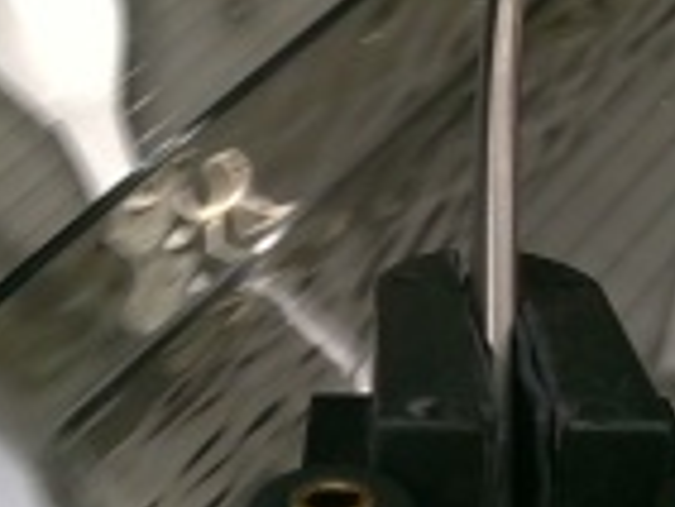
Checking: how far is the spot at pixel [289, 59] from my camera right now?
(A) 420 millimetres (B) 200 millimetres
B
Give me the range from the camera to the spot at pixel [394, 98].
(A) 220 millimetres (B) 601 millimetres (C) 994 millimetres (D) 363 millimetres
A
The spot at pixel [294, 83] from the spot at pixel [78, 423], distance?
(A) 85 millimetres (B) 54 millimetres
A
